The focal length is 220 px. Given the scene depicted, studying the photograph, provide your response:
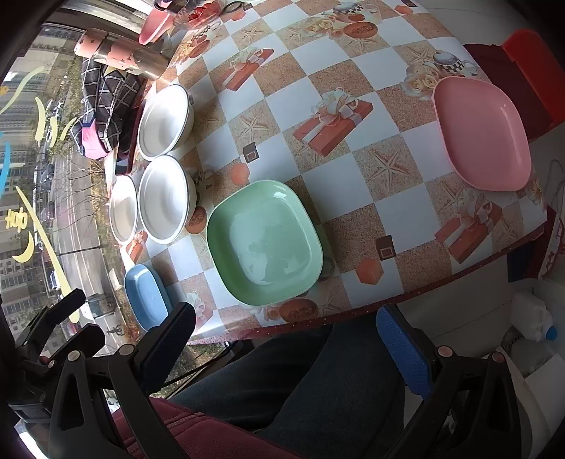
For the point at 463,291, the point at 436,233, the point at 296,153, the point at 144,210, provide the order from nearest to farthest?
1. the point at 436,233
2. the point at 296,153
3. the point at 144,210
4. the point at 463,291

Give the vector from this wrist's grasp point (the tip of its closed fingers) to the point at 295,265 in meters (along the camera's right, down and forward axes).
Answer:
(0.012, -0.005, 0.127)

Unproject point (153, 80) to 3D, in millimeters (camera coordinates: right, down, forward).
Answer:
(-294, -355, 321)

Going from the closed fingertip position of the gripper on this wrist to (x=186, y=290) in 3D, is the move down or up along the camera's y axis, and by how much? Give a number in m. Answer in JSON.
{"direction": "down", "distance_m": 0.050}

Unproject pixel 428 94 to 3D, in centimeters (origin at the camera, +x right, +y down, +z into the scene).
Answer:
(17.4, -17.4, 17.5)

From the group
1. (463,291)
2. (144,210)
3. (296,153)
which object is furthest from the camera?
(463,291)

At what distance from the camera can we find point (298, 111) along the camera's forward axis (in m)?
0.23

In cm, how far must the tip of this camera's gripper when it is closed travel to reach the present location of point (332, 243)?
12.9

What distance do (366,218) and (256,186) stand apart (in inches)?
5.06

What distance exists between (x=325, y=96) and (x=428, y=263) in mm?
229

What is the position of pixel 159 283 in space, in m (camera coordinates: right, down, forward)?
(-0.223, 0.080, 0.337)

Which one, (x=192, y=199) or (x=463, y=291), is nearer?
(x=192, y=199)

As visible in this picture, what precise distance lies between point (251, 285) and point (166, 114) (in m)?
0.32

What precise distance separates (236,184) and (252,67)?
0.19 m

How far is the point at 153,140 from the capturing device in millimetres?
298

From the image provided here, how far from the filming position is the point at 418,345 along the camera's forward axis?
0.222 feet

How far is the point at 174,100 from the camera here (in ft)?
0.88

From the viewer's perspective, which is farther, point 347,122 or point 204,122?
point 204,122

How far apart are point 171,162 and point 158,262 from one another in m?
0.19

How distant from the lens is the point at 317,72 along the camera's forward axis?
217 mm

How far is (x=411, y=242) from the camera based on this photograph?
0.688 ft

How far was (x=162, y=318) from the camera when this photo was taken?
0.37 m

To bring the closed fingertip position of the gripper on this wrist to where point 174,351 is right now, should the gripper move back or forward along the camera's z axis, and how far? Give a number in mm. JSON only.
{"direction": "back", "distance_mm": 46}

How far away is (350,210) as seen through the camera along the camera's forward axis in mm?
231

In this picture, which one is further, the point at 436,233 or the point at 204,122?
the point at 204,122

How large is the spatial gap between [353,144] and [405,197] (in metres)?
0.08

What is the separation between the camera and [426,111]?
0.594 ft
